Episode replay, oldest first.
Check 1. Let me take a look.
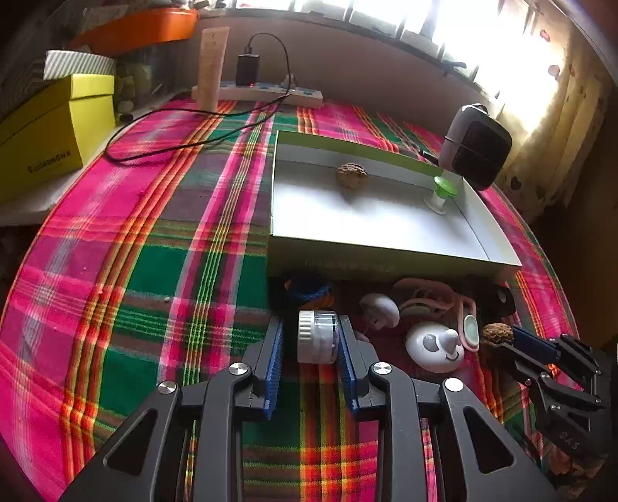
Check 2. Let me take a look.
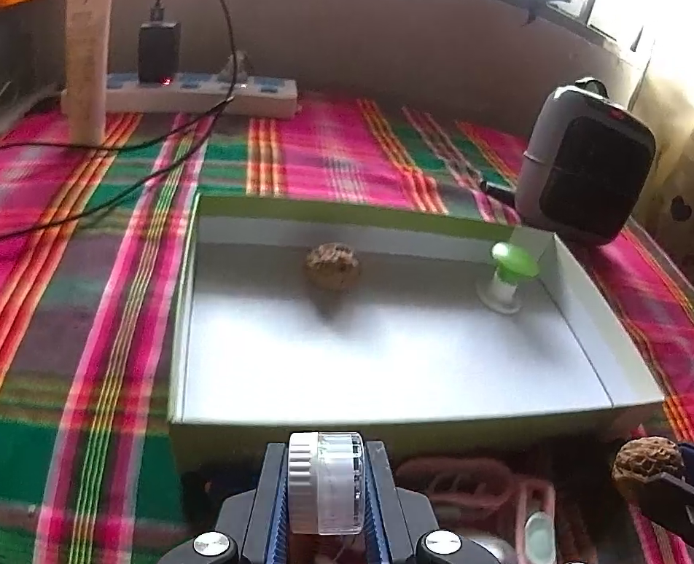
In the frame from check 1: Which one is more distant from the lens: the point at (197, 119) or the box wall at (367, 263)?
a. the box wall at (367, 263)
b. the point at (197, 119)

b

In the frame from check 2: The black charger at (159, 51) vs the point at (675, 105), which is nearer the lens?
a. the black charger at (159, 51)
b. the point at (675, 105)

a

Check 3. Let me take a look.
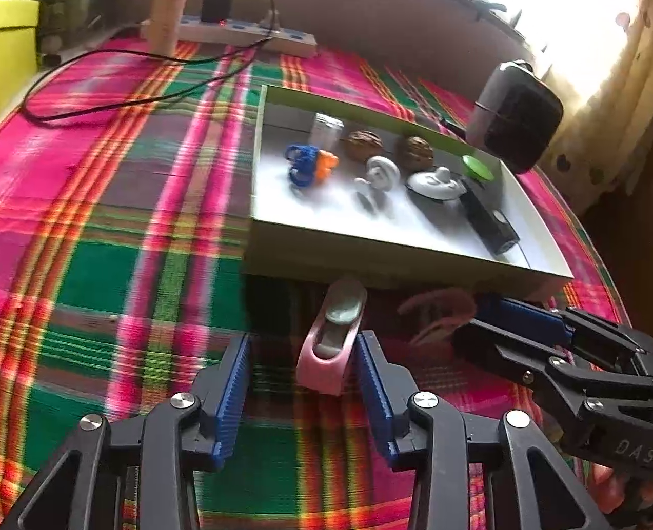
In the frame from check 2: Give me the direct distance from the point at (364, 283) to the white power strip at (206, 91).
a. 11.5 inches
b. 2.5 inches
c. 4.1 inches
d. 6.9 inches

a

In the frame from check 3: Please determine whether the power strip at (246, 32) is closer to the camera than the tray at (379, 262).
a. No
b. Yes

a

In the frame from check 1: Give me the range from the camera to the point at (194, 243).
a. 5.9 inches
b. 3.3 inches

a

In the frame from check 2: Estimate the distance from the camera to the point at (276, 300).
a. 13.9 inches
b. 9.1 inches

b

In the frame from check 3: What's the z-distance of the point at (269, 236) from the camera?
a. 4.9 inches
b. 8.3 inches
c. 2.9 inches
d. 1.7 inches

a

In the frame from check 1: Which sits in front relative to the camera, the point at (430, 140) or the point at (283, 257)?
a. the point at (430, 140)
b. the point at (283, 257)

b

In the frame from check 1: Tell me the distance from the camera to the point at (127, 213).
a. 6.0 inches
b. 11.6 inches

a

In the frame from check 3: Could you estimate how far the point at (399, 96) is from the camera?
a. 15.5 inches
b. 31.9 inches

a

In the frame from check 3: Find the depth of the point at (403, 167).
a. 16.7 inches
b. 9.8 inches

b

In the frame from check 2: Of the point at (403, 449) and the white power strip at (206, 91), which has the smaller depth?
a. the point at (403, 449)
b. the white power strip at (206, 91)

a

